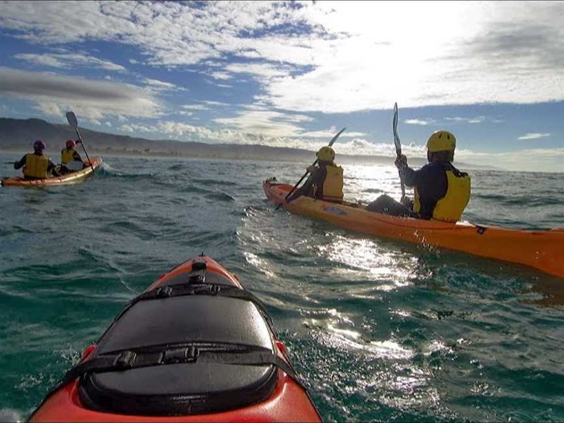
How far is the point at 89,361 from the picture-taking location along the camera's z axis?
2330mm

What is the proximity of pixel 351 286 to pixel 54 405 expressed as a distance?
4600 millimetres

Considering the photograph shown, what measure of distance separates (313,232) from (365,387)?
6665mm

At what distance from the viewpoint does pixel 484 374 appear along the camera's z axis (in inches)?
147

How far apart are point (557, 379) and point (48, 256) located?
704cm

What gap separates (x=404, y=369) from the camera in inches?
149

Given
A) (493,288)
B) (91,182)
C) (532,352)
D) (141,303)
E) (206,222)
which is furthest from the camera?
(91,182)

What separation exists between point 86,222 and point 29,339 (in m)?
6.29

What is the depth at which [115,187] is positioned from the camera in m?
17.6

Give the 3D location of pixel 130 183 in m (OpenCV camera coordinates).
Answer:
(-7.22, -1.36, 20.16)

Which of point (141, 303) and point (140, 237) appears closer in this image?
point (141, 303)

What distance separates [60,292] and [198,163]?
55.6m

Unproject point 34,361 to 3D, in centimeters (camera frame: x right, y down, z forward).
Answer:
(-219, 132, 372)

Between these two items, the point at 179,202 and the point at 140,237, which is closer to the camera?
the point at 140,237

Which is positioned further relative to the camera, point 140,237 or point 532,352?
point 140,237

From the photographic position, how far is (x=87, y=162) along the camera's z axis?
810 inches

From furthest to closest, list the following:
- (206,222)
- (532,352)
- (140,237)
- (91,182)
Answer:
(91,182)
(206,222)
(140,237)
(532,352)

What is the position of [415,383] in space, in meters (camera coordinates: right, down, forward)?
(1.13, 1.45, 3.56)

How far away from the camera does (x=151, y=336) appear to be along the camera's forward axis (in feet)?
8.72

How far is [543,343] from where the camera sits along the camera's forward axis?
4379 millimetres

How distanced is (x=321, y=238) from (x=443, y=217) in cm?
260

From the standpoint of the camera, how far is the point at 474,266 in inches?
281

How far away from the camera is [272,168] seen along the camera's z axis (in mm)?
61875
